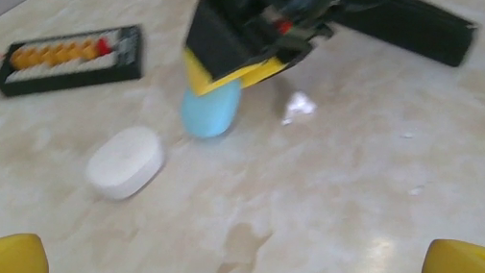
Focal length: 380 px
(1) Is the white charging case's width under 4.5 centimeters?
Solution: no
